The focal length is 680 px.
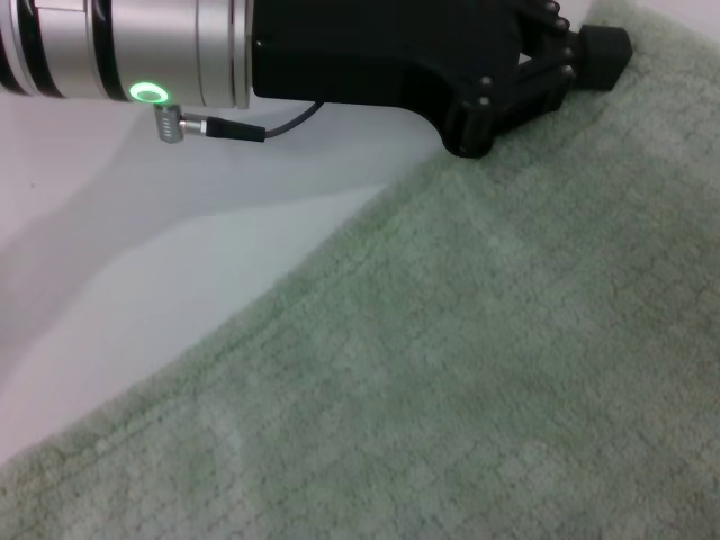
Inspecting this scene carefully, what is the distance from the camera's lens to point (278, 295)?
279mm

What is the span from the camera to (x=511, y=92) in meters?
0.247

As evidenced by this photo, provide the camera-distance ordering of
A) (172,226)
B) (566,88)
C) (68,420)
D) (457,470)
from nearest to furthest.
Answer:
(457,470) → (566,88) → (68,420) → (172,226)

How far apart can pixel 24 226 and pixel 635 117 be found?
1.035 feet

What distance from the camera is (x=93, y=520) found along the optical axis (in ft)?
0.846

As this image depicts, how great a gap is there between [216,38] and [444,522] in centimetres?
18.0

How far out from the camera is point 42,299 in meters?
0.345

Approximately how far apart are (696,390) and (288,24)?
0.607 ft

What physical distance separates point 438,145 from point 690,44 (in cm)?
10.7

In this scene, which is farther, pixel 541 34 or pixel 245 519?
pixel 541 34

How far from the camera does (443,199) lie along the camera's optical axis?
0.903 ft

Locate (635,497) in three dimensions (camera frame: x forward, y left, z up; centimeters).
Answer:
(20.4, -7.9, -6.7)

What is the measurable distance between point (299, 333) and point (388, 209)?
6.2 cm

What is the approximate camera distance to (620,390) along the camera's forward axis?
21.9 centimetres

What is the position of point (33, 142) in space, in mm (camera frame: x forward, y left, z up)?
(415, 202, 78)

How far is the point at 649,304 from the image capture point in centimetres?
22.9

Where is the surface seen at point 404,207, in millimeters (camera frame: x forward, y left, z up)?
(279, -15, 26)

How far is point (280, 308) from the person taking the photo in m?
0.276

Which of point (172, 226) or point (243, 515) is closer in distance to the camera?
point (243, 515)

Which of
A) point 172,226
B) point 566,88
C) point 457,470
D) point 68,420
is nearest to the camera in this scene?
point 457,470

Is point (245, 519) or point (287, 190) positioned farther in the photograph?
point (287, 190)

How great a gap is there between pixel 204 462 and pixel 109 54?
0.149 meters

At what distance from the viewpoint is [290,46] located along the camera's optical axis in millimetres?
246
